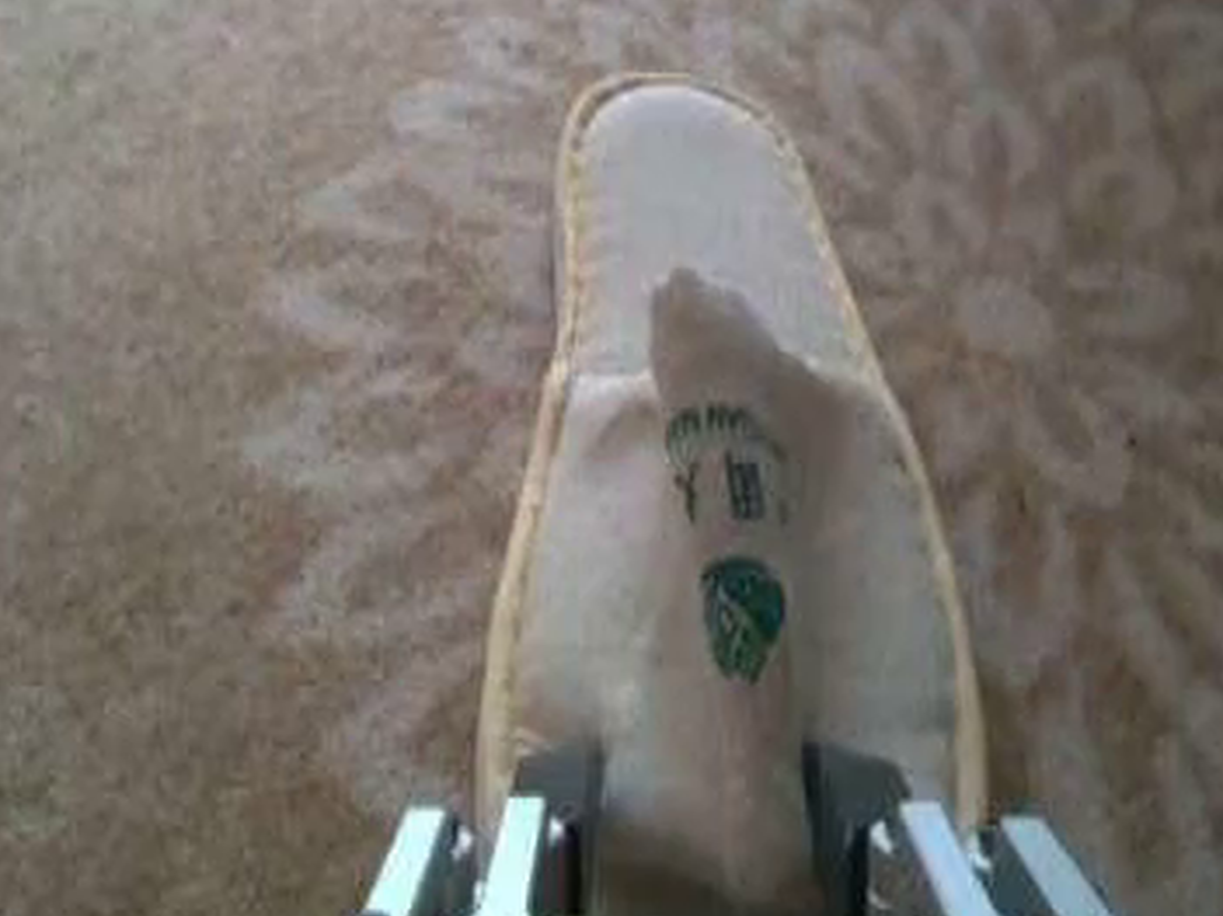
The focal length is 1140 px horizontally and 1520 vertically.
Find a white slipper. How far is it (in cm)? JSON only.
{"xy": [729, 590], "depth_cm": 21.6}
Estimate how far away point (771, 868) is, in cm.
19.6
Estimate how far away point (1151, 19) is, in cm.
45.2
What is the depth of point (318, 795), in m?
0.230
